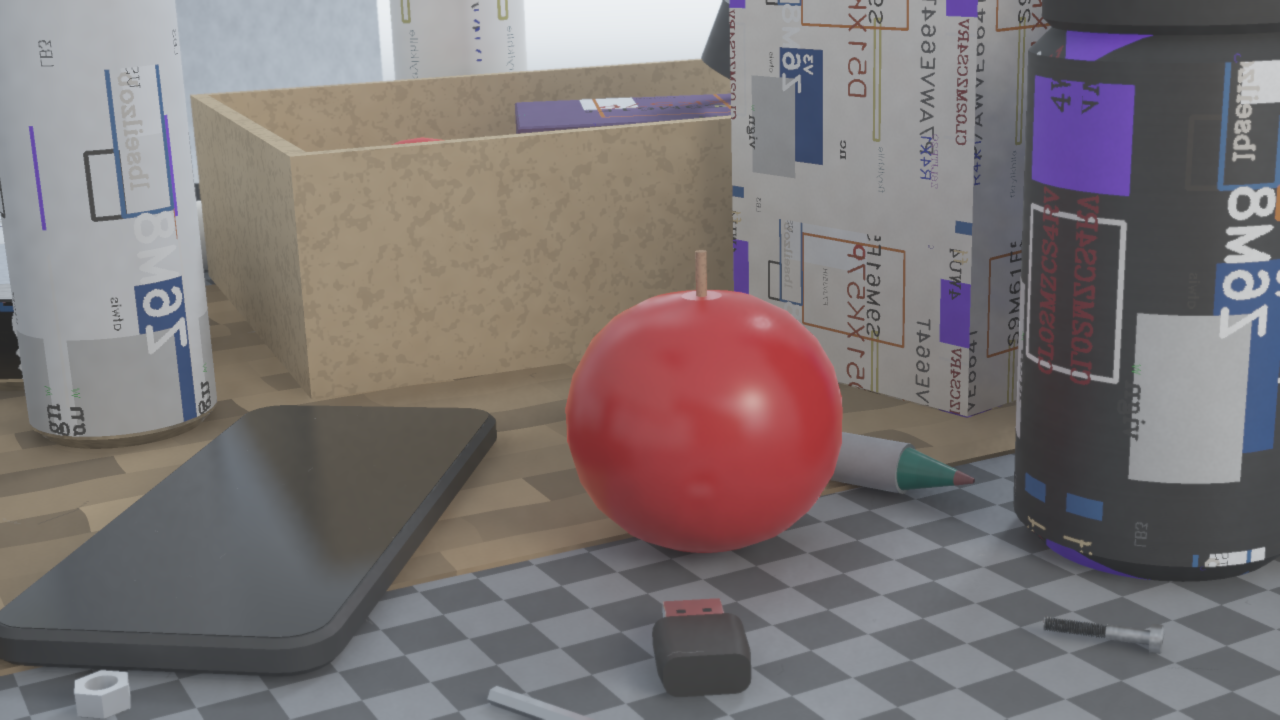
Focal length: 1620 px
| distance the plug @ 701,649 to the nut @ 102,694 | 11 cm |
| z offset the phone @ 254,545 from the plug @ 701,649 | 6 cm |
| camera-nearest of the point at 831,483 and the nut @ 102,694 | the nut @ 102,694 |
